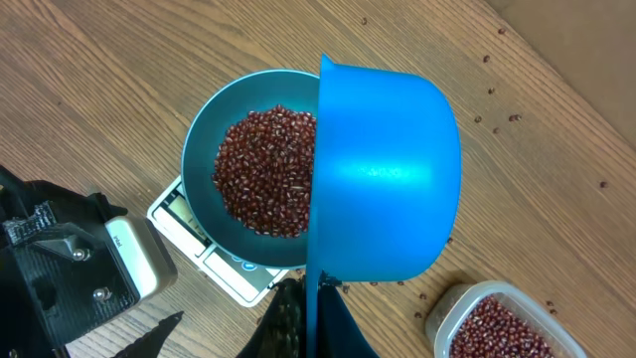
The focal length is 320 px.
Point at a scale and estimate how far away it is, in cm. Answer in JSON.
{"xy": [245, 279], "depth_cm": 34.2}
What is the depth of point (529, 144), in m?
0.412
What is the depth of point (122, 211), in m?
0.162
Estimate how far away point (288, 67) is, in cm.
37.7
